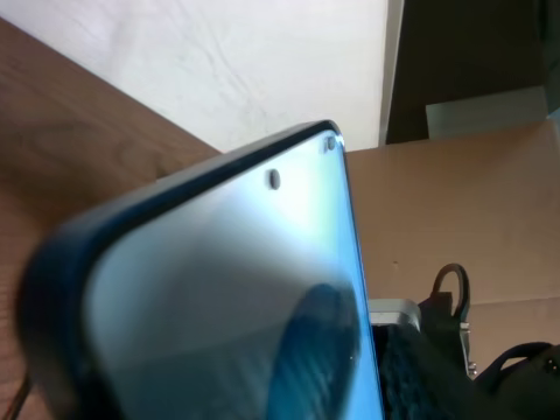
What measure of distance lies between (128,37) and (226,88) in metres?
0.16

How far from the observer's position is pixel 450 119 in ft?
2.91

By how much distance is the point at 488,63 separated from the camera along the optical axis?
0.73 m

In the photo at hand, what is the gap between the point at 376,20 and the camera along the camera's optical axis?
411 millimetres

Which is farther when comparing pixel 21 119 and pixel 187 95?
pixel 187 95

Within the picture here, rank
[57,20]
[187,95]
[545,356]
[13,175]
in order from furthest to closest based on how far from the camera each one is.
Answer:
[187,95] → [57,20] → [13,175] → [545,356]

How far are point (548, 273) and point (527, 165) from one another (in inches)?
9.73

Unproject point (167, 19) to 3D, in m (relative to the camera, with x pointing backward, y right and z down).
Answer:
(-0.388, -0.112, -0.191)

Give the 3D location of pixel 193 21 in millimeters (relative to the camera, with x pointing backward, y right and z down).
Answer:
(-395, -89, -193)

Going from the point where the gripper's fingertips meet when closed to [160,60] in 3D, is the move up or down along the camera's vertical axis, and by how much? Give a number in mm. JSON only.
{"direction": "up", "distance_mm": 213}

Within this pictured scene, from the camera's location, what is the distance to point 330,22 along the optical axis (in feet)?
1.35

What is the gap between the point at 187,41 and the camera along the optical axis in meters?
0.43

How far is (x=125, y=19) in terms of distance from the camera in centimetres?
38.3

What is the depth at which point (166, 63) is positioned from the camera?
0.47 metres

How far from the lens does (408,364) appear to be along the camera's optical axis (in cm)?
7.6

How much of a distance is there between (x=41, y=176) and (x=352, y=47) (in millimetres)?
372

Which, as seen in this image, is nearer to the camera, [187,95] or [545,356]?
[545,356]

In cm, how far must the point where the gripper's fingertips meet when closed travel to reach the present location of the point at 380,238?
84.6

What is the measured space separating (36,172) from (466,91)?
80.0 cm

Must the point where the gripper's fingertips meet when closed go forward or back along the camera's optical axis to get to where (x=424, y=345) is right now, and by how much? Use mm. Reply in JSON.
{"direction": "back", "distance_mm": 18}

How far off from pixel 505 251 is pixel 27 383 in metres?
0.87

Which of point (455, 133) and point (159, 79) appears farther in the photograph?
point (455, 133)

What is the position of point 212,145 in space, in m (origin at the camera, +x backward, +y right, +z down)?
(-0.816, -0.140, -0.137)

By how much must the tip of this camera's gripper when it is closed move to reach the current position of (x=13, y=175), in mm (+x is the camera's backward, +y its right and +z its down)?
(-258, -243, -64)

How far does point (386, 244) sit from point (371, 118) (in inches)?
12.68

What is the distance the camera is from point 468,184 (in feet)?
2.81

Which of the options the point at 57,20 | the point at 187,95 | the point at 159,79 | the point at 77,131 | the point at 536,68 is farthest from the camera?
the point at 536,68
